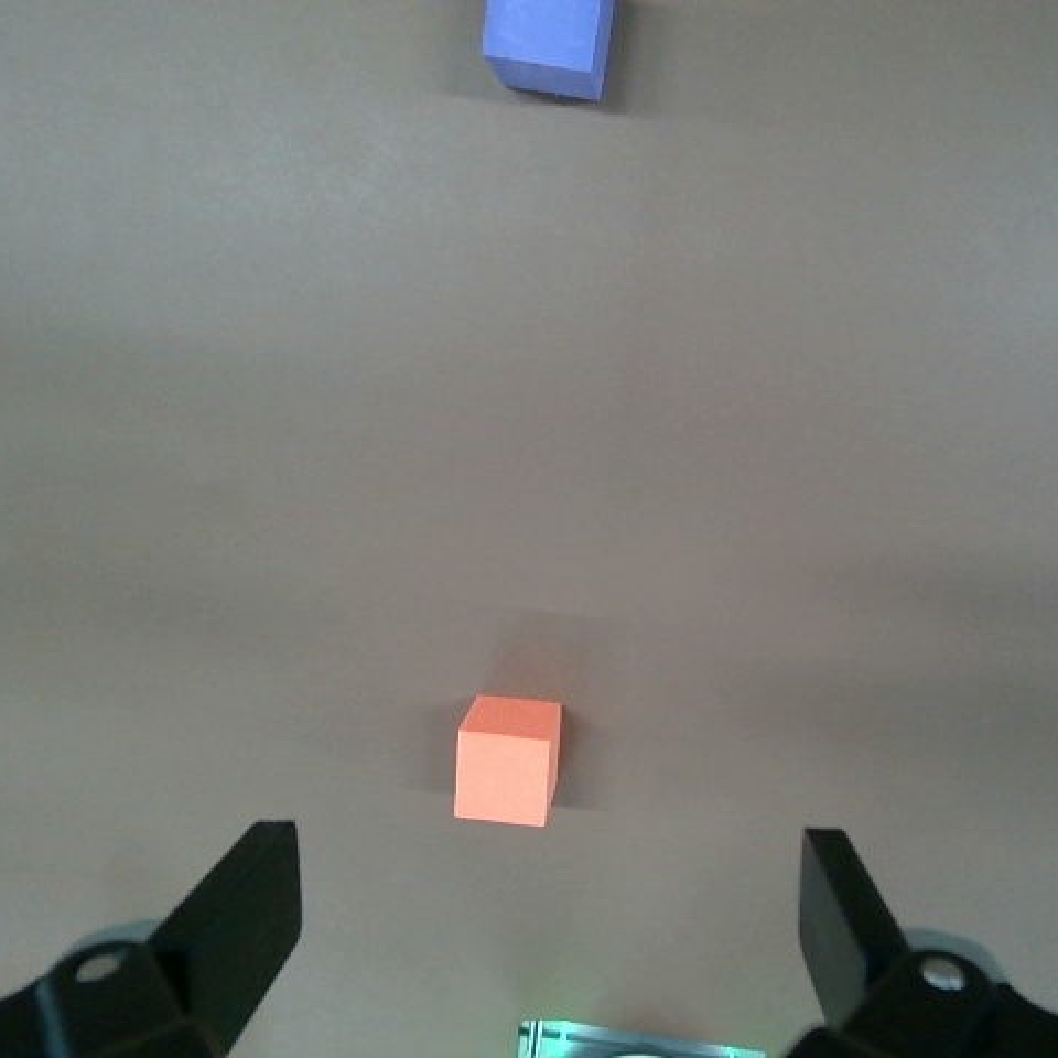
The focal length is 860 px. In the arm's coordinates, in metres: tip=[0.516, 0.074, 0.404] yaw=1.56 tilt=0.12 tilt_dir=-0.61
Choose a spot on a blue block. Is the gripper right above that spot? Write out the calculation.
Blue block: at (547, 45)
Going straight down, the gripper lands at: (632, 491)
Gap right in the image ≈ -0.041 m
Gap up in the image ≈ 0.250 m
Image right, in the arm's axes = (cos(yaw), sin(yaw)) = (cos(1.56), sin(1.56)) = (0.011, 1.000)
Image up, in the arm's axes = (-sin(yaw), cos(yaw)) = (-1.000, 0.011)
Move = gap right × image right + gap up × image up = -0.041 × (0.011, 1.000) + 0.250 × (-1.000, 0.011) = (-0.250, -0.038) m
New position = tip + move = (0.516, 0.074) + (-0.250, -0.038) = (0.266, 0.036) m
Distance to move = √((-0.250)² + (-0.038)²) = 0.253 m
Lined up (within 0.02 m)? 0.253 ≥ 0.02, so no
